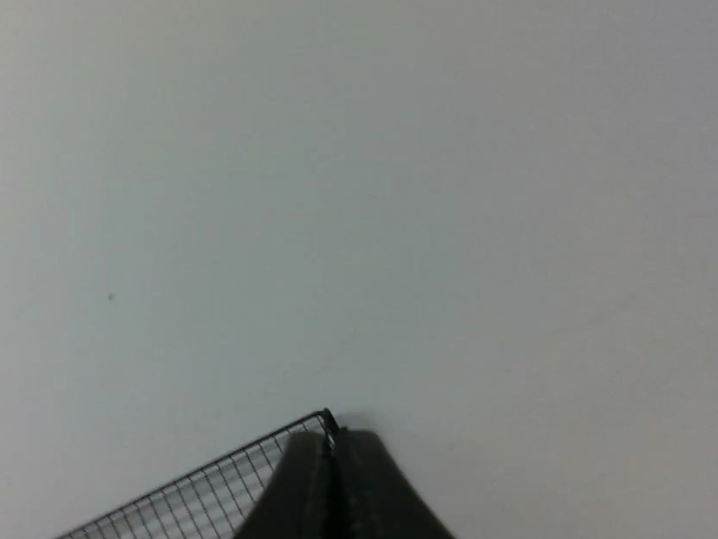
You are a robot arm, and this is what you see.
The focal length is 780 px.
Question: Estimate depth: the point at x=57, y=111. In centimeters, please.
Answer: The camera is 45.9 centimeters from the point at x=57, y=111.

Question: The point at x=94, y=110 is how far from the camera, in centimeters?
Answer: Roughly 45.8 centimeters.

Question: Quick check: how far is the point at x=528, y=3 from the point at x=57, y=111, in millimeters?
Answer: My estimate is 274 millimeters.

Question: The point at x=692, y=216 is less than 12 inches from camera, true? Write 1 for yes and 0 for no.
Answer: 0

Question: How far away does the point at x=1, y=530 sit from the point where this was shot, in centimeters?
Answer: 54.4 centimeters, roughly.

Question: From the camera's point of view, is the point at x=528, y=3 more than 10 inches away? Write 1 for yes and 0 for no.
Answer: 1

